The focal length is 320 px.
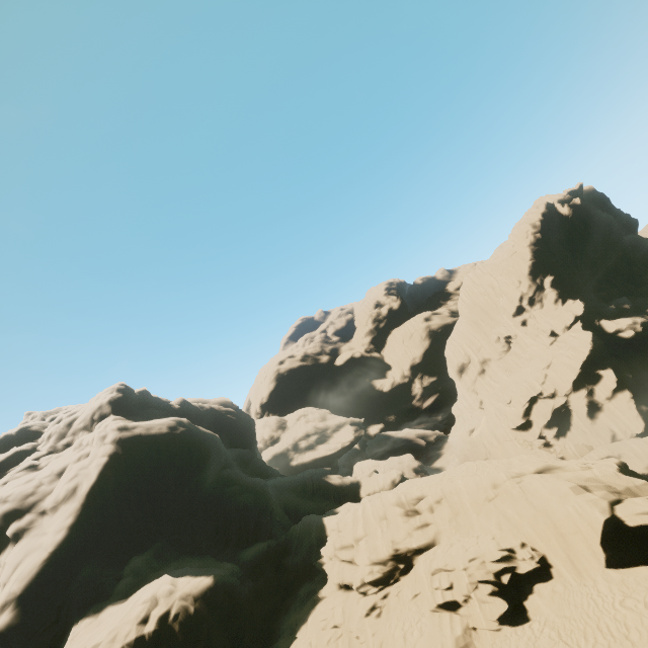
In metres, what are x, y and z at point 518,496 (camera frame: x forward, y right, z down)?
(19.86, 11.95, 10.58)

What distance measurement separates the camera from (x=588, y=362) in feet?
155

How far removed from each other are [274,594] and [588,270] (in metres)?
69.1

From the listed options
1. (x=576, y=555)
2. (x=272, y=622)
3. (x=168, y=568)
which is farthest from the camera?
(x=168, y=568)

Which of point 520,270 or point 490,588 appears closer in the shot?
point 490,588

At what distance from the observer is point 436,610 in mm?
16844

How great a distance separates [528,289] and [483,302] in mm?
17111

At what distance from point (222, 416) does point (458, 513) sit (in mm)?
49887

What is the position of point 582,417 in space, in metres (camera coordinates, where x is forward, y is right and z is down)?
(46.81, 37.38, 13.53)

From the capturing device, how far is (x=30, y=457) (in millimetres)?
40250

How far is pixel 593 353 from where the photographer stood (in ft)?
155

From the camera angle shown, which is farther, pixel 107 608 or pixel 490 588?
pixel 107 608

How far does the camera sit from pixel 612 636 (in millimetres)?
11680

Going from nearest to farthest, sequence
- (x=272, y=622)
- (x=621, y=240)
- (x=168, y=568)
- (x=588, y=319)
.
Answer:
(x=272, y=622), (x=168, y=568), (x=588, y=319), (x=621, y=240)

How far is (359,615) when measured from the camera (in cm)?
1872

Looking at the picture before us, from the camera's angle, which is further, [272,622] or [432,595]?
[272,622]

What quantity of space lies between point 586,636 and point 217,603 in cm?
2099

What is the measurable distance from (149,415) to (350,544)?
35345mm

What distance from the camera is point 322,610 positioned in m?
21.0

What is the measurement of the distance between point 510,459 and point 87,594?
126ft

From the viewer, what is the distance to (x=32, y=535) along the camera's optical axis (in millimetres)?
27641

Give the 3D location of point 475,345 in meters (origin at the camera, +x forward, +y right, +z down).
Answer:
(74.00, 34.57, 4.97)

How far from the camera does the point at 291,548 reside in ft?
101
